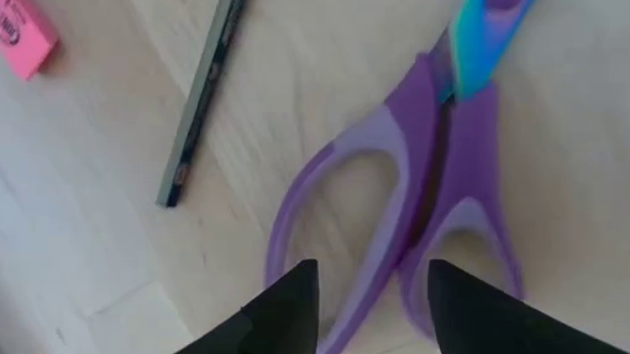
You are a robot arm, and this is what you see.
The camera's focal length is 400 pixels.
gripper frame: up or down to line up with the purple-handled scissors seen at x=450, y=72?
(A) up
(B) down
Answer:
(A) up
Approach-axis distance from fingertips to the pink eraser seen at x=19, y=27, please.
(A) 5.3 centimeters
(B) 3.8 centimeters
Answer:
(A) 5.3 centimeters
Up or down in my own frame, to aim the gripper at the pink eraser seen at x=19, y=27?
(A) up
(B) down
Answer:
(A) up
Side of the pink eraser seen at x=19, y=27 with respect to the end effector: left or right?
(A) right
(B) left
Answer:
(B) left
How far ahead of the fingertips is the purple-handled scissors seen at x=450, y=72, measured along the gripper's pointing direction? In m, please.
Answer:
0.009 meters
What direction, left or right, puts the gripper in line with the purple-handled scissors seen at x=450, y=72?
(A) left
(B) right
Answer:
(B) right
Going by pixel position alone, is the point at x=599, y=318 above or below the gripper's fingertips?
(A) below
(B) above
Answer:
(A) below
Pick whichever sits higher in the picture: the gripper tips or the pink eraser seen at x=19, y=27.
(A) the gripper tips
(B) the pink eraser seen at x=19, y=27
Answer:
(B) the pink eraser seen at x=19, y=27
